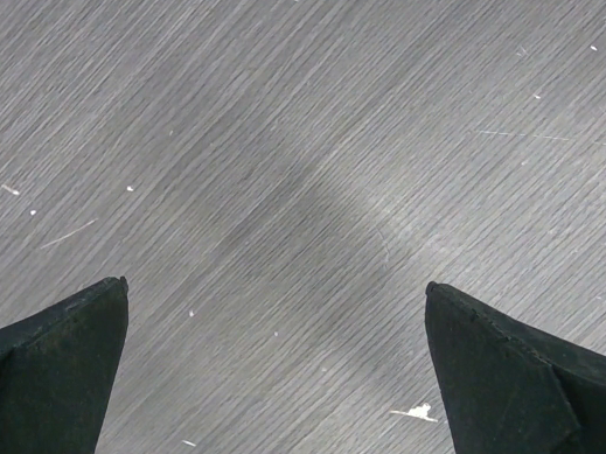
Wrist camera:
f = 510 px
- nearer to lens (the point at x=32, y=103 / the point at x=13, y=339): point at x=13, y=339
- the point at x=411, y=371/the point at x=522, y=329 closer to camera: point at x=522, y=329
- 3D dist the point at x=440, y=112 to the point at x=522, y=329 (millimeters): 166
- Euclidean the point at x=335, y=218–the point at x=13, y=339 (millimeters): 178
- the point at x=292, y=85 camera distance (millimeters): 254
- real distance the point at x=411, y=371 to the point at x=292, y=85 (millimeters): 156
- estimated depth of the point at x=335, y=218 (millimeters): 255
